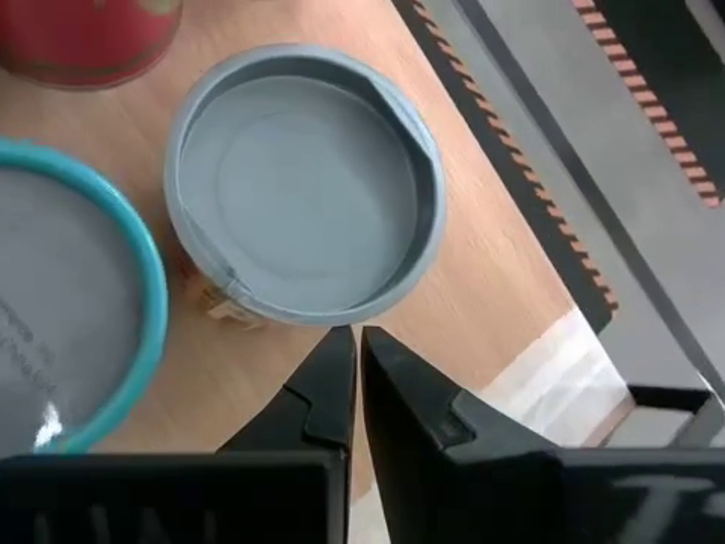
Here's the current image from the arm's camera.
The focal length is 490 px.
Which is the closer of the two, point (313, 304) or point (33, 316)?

point (33, 316)

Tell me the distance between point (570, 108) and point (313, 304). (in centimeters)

167.1 cm

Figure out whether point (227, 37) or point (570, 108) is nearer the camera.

point (227, 37)

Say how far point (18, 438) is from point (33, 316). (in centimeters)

2.2 cm

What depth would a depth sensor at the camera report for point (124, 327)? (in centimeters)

9.1 cm

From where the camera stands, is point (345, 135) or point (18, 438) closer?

point (18, 438)

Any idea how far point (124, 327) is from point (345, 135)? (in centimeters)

7.5 cm

